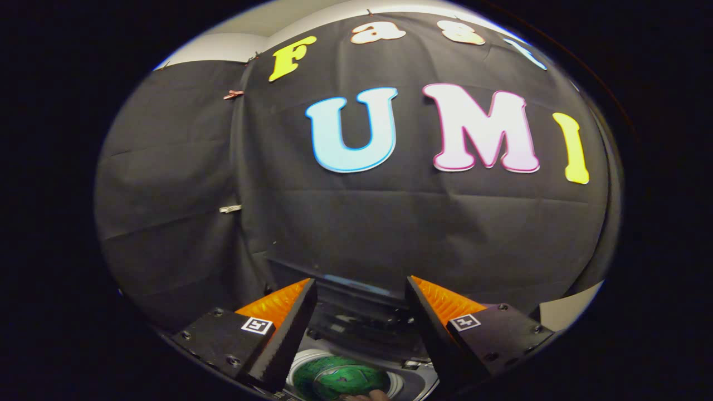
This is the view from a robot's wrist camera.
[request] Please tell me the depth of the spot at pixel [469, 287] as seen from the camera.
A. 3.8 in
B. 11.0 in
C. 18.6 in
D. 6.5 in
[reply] C.
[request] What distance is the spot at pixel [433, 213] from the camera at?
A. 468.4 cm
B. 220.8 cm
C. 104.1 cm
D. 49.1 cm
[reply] D.
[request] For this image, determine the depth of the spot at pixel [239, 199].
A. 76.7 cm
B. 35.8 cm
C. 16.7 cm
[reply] A.
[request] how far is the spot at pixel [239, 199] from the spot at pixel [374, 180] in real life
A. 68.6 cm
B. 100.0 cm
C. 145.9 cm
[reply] A.
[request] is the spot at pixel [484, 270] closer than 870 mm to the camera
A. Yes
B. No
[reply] A.
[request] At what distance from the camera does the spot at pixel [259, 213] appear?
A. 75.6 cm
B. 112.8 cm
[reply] A.
